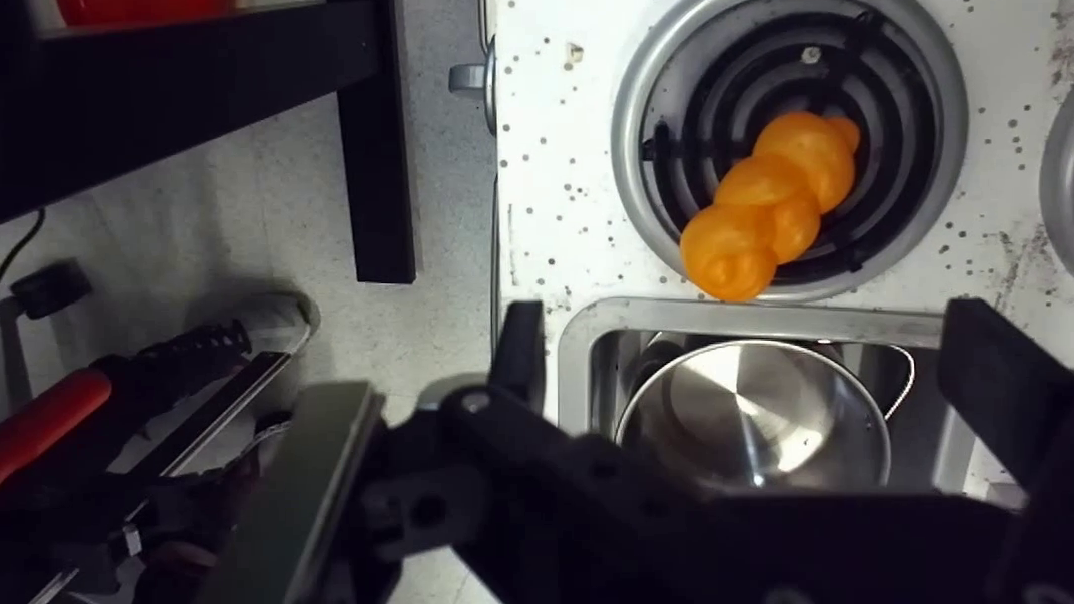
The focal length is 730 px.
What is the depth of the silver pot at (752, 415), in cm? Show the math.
Real size ≈ 12.5 cm
Edge pixels: (620, 416), (882, 413)
Apparent size = √((882 - 620)² + (416 - 413)²) = 262 px
Distance = focal length · real size / apparent size = 730 · 12.5 / 262 = 34.8 cm
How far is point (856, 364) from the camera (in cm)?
33.9
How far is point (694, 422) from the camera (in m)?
0.380
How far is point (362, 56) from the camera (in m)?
0.793
